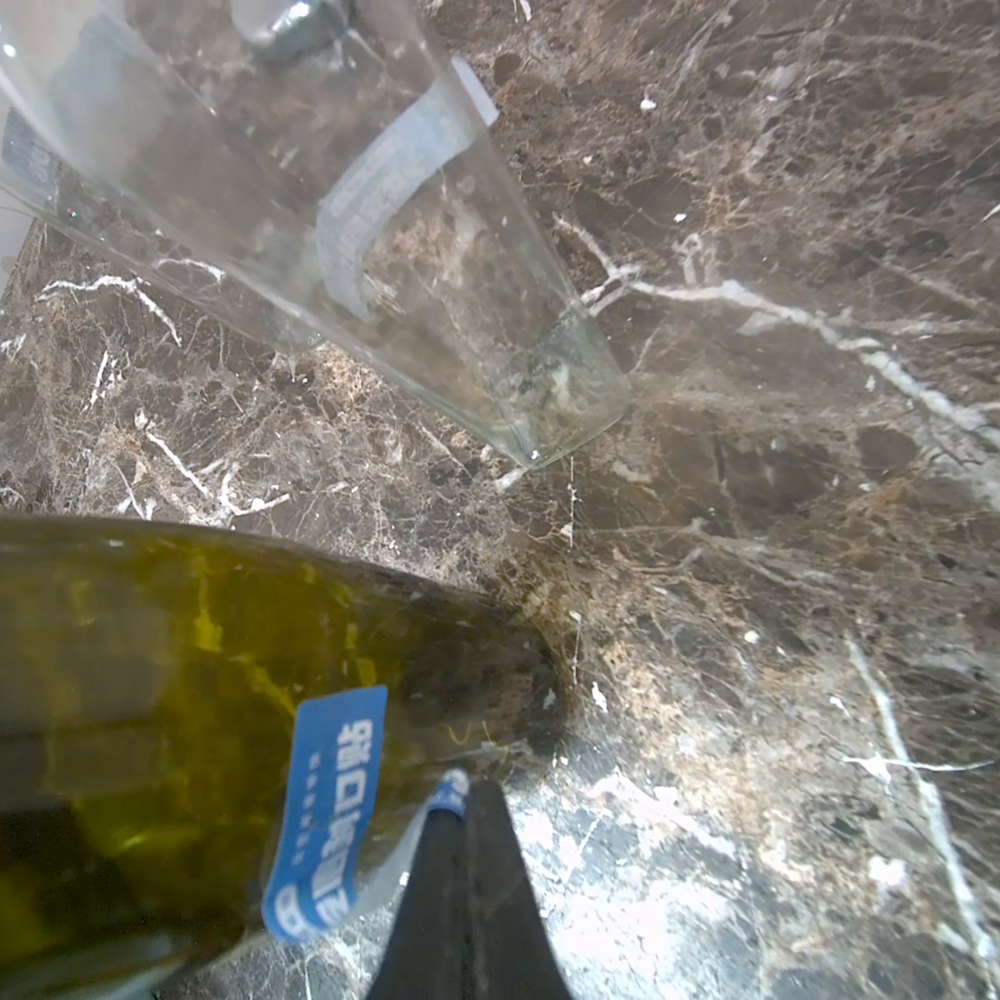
Q: How far does the blue sticker label extend at its longest? Give it in meters. Format: JSON
A: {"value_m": 0.045}
